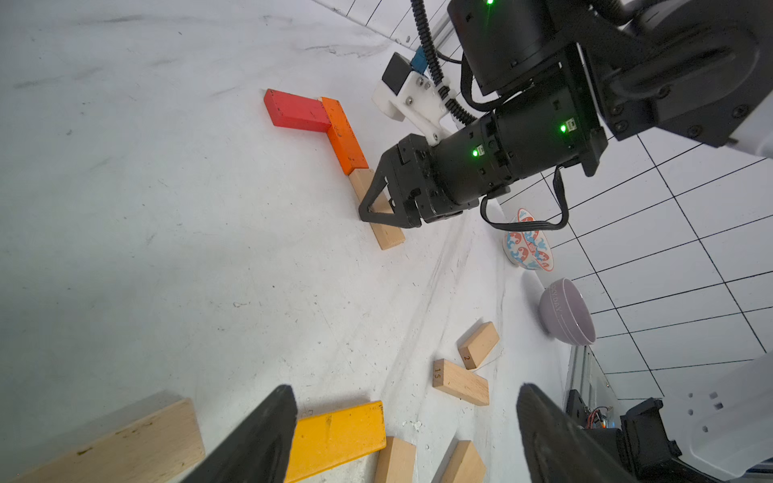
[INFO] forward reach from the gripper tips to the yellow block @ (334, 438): 42 millimeters.
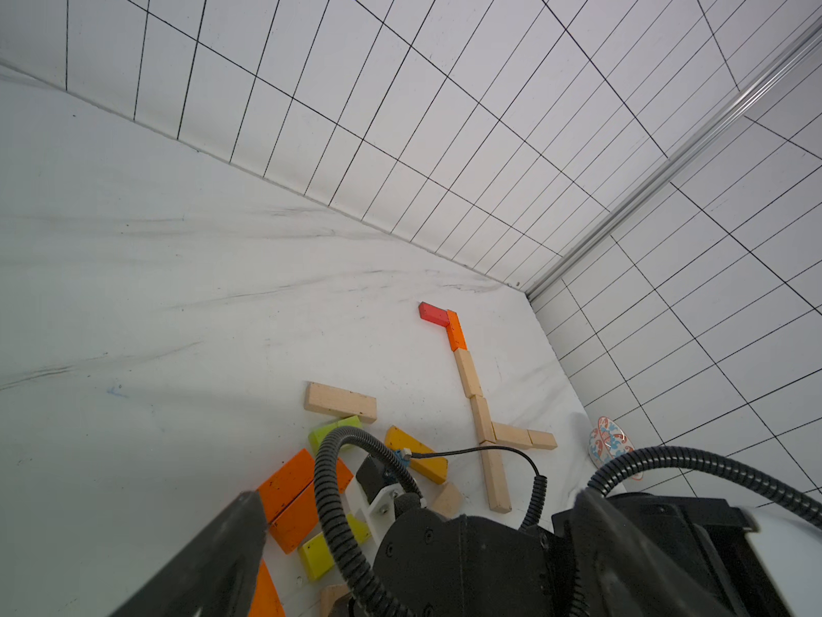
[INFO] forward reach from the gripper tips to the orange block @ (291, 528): 131 millimeters.
